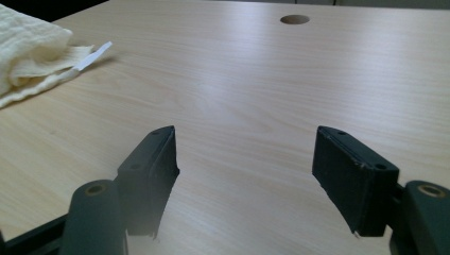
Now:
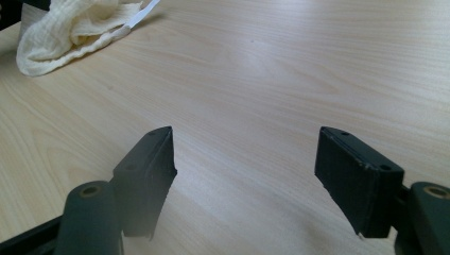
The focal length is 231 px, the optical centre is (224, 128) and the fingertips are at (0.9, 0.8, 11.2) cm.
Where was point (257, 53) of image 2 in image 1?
[202, 96]
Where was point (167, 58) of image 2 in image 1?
[116, 101]
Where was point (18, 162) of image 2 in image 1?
out of view
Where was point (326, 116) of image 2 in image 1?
[261, 153]
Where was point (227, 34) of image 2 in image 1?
[176, 78]
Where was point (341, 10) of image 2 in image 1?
[275, 57]
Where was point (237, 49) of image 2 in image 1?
[184, 92]
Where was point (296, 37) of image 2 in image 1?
[237, 81]
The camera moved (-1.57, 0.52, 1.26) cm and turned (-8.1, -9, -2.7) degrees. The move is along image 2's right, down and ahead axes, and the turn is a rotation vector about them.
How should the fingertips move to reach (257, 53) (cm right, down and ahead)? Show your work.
Same point in image 1: (202, 96)
Lens distortion: small
With the camera's turn undone = (202, 96) rotated by (8.1, 9, 2.7) degrees = (241, 62)
Parallax in x = 241 − 257 = -16 px
Pixels from centre = 241 − 224 = 17 px
Depth = (focal length × move right − pixels from centre × move ahead) / parallax = (231 × (-1.57) − 17 × 1.26) / (-16) = (-362.67 − 21.42) / (-16) = -384.09 / (-16) = 24.0 cm
Right of the camera = (x − centre x) × depth / focal length = (257 − 224) × 24.0 / 231 = 3.4 cm
Down from the camera = (y − centre y) × depth / focal length = (53 − 128) × 24.0 / 231 = -7.8 cm
Offset = (right, down, depth) − fingertips = (3.4, -7.8, 24.0) − (0.9, 0.8, 11.2) = (2.5, -8.6, 12.8) cm
Between the fingers? no
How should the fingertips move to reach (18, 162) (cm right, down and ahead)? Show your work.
Same point in image 1: out of view, so can't triangulate
Estimated depth ≈ 19.9 cm
Right of the camera ≈ -17.9 cm
Down from the camera ≈ 3.0 cm
Offset = (right, down, depth) − fingertips = (-17.9, 3.0, 19.9) − (0.9, 0.8, 11.2) = (-18.8, 2.2, 8.7) cm
Between the fingers? no
